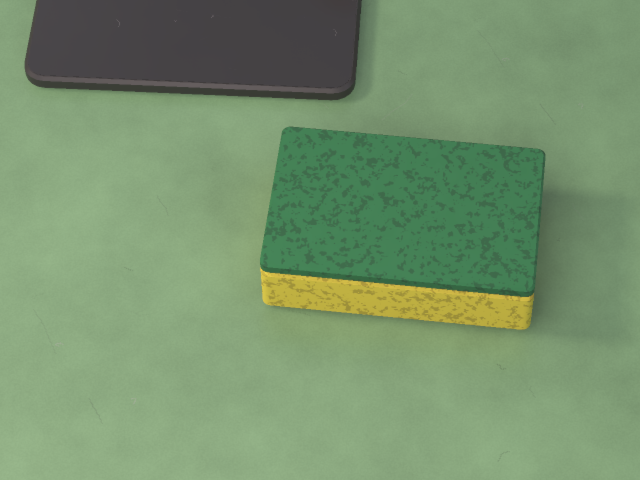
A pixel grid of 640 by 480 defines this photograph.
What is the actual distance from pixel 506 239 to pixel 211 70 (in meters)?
0.172

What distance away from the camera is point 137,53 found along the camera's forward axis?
3.161 ft

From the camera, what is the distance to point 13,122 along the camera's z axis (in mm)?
952

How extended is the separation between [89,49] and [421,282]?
0.688 ft

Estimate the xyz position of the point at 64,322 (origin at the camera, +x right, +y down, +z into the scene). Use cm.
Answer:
(-10.9, 3.5, 88.9)

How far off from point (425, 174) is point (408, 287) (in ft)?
0.178

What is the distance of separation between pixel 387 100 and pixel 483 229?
10.7 centimetres

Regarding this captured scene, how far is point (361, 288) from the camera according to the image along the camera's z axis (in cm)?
87.1

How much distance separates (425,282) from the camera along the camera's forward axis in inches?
33.90

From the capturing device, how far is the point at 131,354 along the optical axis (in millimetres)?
880

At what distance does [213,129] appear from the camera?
94.8 cm

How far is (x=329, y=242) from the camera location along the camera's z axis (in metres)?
0.872

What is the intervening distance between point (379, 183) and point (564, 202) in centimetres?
8.9

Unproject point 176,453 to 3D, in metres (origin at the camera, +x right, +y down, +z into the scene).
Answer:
(-0.059, 0.087, 0.852)

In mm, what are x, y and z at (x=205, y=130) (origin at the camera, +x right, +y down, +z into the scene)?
(-52, -50, 947)

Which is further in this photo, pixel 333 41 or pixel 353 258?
pixel 333 41

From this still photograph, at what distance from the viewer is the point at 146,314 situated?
891 millimetres

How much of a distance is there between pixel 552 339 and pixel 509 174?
73mm

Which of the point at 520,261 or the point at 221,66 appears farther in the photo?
the point at 221,66

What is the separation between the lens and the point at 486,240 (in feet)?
2.858
